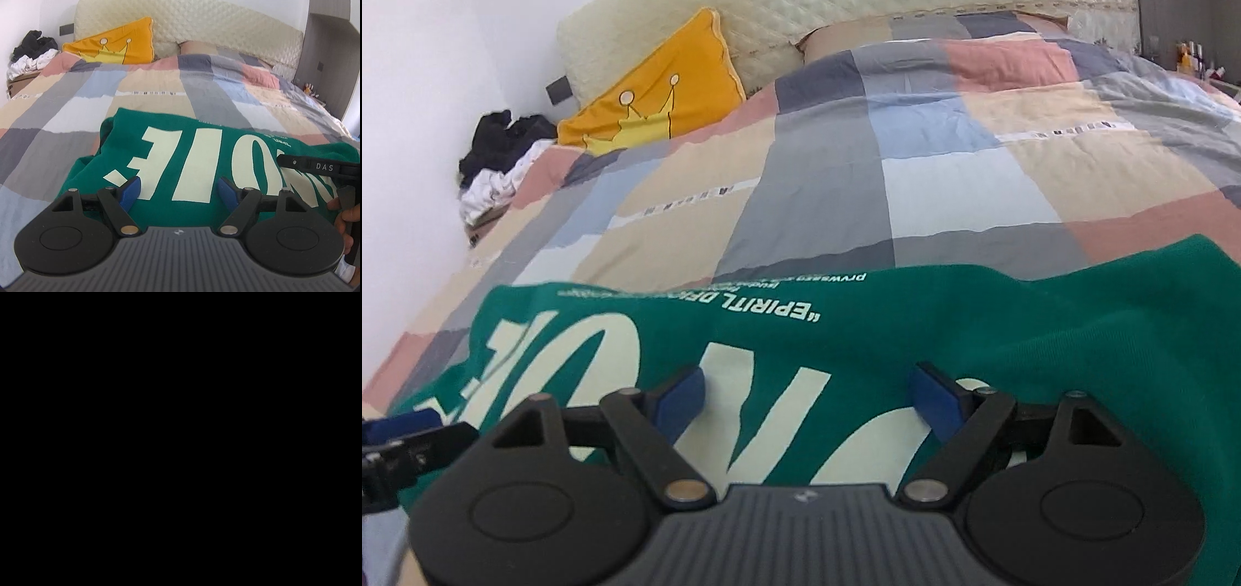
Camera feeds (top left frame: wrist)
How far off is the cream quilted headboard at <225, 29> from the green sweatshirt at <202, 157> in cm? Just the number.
113.5
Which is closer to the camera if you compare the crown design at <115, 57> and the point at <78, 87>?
point at <78, 87>
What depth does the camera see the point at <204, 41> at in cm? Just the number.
99.2
